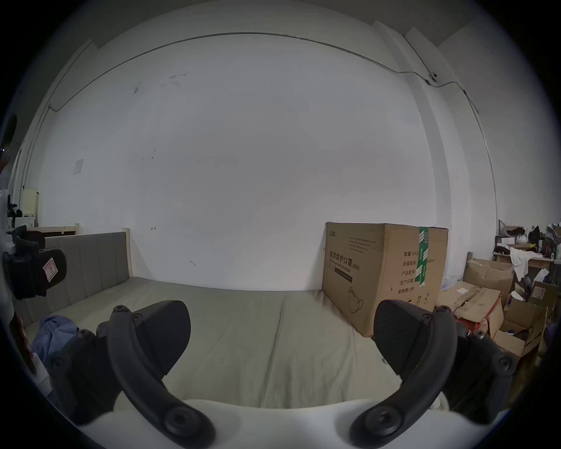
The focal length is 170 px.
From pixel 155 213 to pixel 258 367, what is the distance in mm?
1163

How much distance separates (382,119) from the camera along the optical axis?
118.1cm

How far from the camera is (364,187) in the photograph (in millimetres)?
1167

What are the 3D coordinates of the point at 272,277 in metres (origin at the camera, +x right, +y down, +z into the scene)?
(-0.053, 0.361, 1.104)

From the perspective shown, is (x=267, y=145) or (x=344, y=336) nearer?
(x=344, y=336)

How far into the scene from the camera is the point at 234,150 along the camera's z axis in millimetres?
1062

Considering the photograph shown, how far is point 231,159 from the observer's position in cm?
106.1

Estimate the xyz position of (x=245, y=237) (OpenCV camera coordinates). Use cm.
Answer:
(-22.9, 8.6, 108.1)

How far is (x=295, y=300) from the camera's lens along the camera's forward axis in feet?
3.131

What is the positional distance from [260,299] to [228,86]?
5.452 feet

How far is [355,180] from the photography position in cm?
116.0

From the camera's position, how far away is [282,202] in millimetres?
1108

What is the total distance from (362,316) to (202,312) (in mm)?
760

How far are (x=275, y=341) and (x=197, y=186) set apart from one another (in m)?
1.030

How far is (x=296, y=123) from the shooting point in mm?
1110

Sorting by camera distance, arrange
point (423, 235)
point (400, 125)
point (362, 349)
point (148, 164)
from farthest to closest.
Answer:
point (400, 125)
point (148, 164)
point (423, 235)
point (362, 349)

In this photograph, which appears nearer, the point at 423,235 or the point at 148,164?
the point at 423,235
